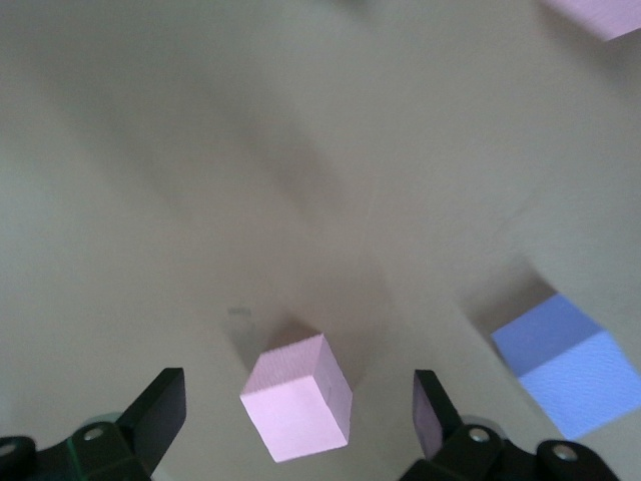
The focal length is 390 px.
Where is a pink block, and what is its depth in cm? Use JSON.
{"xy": [296, 393], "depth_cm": 26.9}
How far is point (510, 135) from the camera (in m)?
0.263
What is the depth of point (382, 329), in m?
0.315
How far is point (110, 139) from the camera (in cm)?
29.6
